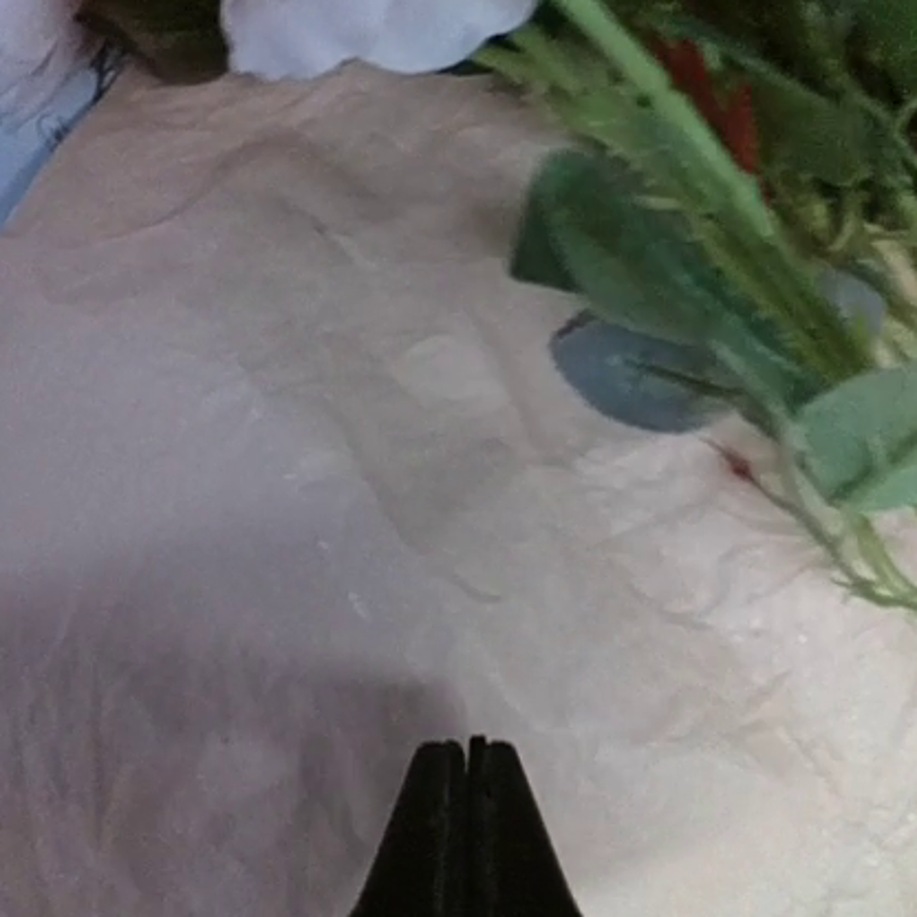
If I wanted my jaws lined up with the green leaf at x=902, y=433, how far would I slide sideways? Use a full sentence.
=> Compared with the fingertips, the green leaf at x=902, y=433 sits off to the side by 47 millimeters to the right.
